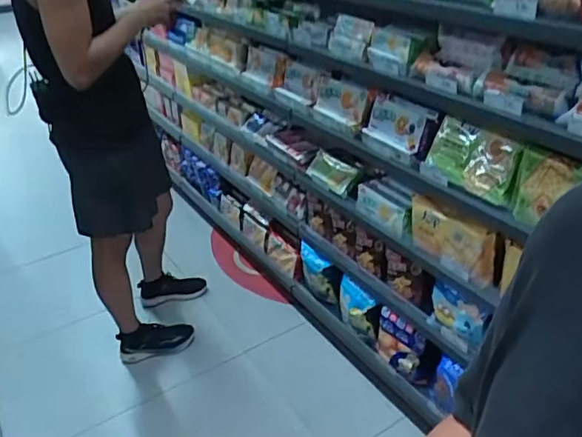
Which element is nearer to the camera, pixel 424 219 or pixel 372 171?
pixel 424 219

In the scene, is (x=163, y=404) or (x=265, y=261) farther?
(x=265, y=261)

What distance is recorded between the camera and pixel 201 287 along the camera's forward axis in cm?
252.6

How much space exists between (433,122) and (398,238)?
1.210ft

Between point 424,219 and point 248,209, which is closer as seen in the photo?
point 424,219

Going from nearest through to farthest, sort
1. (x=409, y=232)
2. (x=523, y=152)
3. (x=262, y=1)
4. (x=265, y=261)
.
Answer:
1. (x=523, y=152)
2. (x=409, y=232)
3. (x=262, y=1)
4. (x=265, y=261)

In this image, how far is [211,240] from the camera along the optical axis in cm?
276.1

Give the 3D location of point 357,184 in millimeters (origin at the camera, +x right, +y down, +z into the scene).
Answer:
(221, -115, 1837)

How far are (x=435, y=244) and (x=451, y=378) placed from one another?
0.40 meters

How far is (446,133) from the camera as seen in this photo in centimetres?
144.8

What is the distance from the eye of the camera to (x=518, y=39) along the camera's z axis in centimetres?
127.5

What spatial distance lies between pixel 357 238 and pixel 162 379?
895 mm

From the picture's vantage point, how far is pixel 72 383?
1932 millimetres

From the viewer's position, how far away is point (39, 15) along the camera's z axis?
1.35 m

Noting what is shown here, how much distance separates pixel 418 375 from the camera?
1.79 m

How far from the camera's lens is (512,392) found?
0.30 meters

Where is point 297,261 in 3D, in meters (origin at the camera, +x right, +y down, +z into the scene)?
(0.025, 0.175, 2.223)

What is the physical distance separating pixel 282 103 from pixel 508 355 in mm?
1859

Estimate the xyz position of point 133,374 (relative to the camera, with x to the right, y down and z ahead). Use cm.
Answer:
(-58.5, 57.9, 204.9)

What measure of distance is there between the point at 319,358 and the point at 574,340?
1.90 meters

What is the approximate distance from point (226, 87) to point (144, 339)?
1.28 m

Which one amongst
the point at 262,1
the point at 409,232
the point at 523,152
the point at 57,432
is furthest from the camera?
the point at 262,1

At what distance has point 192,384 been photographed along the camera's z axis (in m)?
2.04
